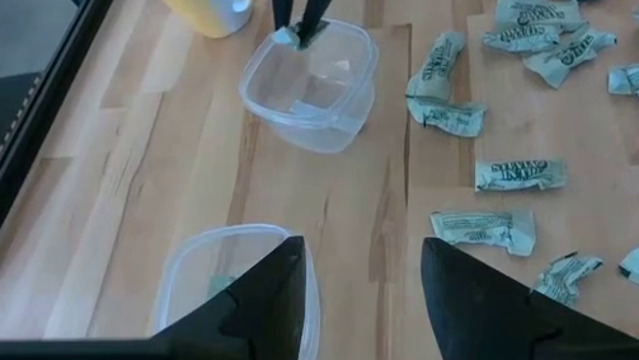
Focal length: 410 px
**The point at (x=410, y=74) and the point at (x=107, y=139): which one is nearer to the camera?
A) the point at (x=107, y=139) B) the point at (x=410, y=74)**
B

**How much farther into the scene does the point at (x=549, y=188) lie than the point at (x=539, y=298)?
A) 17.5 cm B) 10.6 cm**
A

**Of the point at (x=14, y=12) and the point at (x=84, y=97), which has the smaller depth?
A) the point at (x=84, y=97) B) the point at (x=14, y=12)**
A

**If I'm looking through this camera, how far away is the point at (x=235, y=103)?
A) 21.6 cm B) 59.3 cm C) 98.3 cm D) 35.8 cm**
D

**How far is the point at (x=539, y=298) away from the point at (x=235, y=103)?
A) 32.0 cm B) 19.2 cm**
A

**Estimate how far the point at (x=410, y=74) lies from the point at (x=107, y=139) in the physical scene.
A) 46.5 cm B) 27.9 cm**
B

